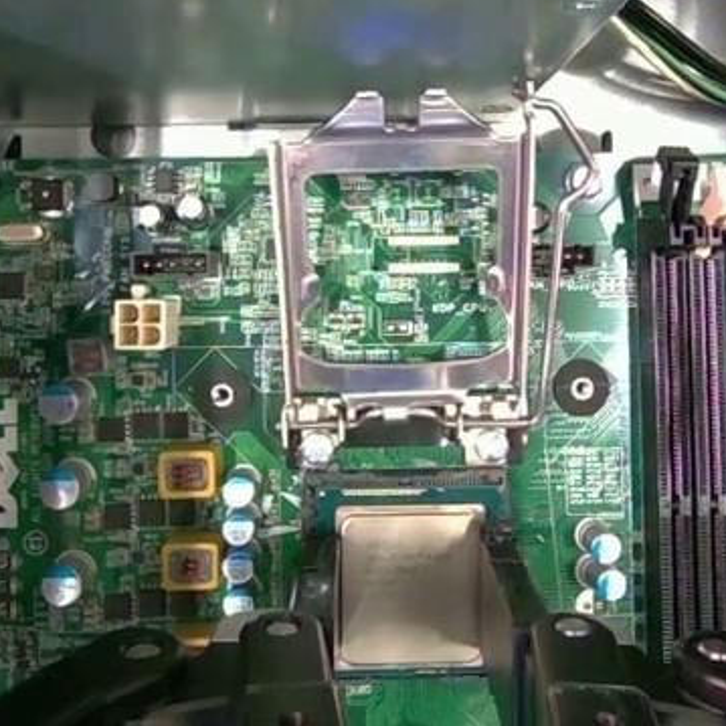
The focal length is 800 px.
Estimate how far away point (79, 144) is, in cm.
17.3
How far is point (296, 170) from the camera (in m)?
0.15
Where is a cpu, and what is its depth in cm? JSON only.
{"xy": [411, 577], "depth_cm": 15.7}
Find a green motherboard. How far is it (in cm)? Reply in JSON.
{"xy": [25, 367], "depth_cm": 16.6}
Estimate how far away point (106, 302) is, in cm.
16.7
